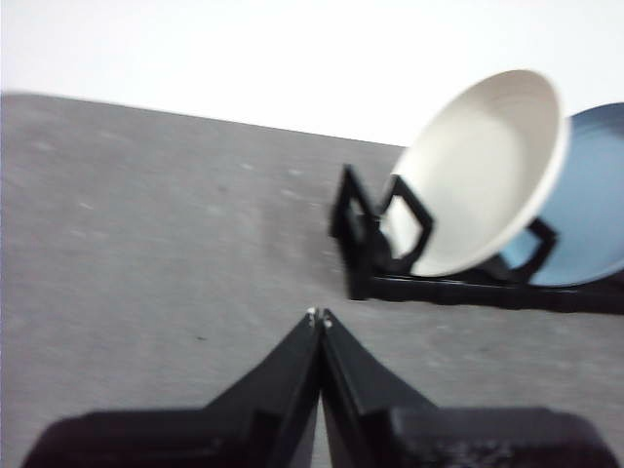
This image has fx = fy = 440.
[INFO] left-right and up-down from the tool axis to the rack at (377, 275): 2.0 inches right / 3.8 inches down
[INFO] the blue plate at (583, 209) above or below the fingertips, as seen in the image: above
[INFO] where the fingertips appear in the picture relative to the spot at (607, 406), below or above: above
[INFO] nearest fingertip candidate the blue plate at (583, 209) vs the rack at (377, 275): the rack
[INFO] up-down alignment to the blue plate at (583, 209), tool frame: 2.2 inches down
